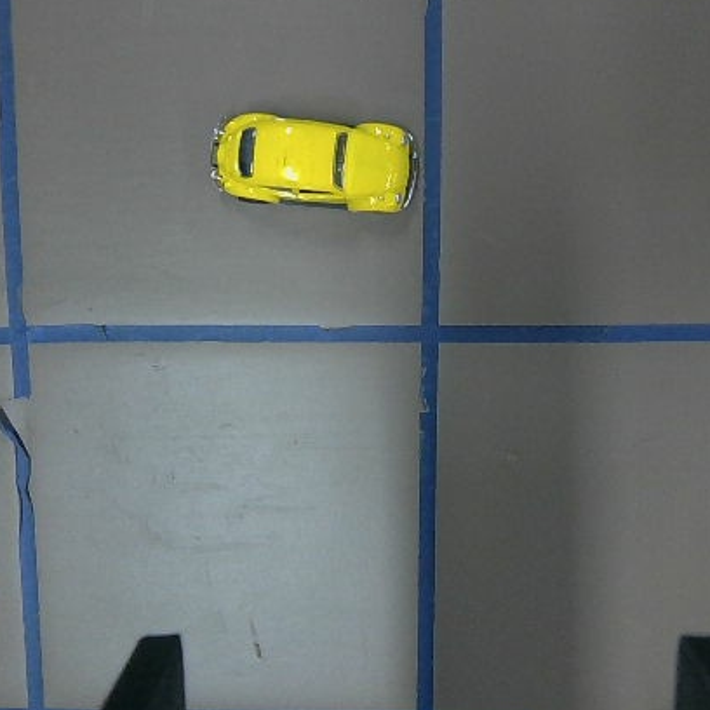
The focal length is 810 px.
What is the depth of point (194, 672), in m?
0.50
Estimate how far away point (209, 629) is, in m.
0.50
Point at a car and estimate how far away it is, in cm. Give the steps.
Pixel: (270, 159)
Endpoints: (210, 154), (417, 170)
Apparent size = sqrt((417 - 210)^2 + (170 - 154)^2) = 208 px
True size: about 11.5 cm
Distance from the camera = focal length * true size / apparent size = 810 * 11.5 / 208 = 44.8 cm
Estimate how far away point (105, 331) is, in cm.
47.6
